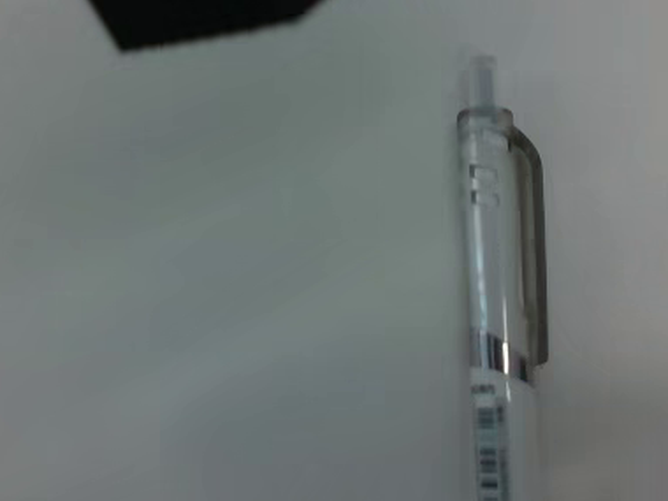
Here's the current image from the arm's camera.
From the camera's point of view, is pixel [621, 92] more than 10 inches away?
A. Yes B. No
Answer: B
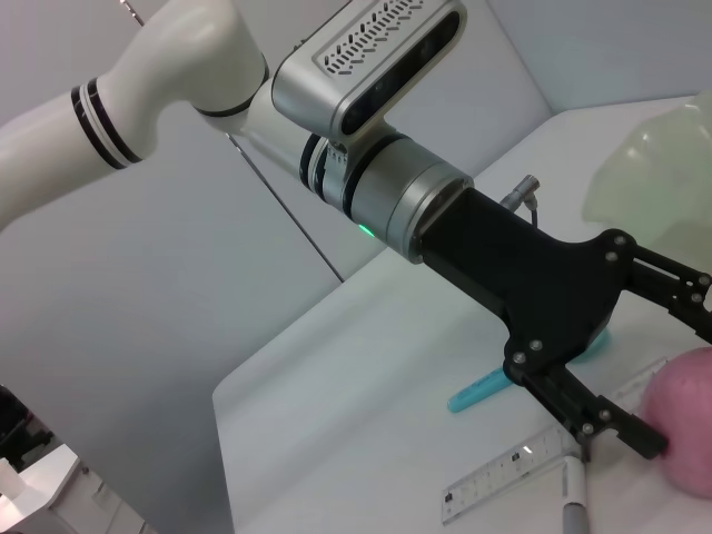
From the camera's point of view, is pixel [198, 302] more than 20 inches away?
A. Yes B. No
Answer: A
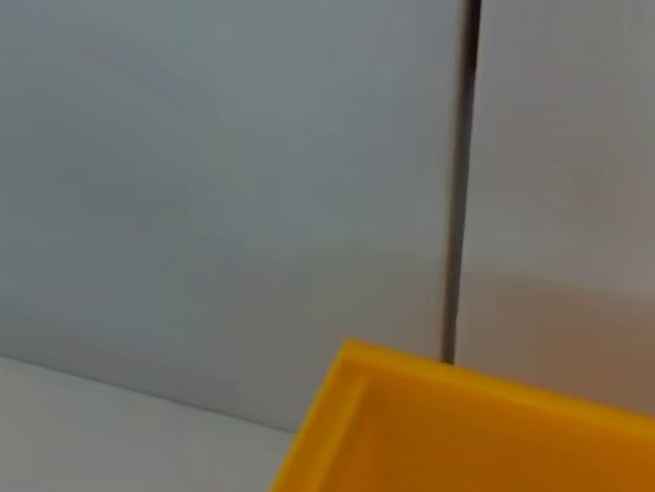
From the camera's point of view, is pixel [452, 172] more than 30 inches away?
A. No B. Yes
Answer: A
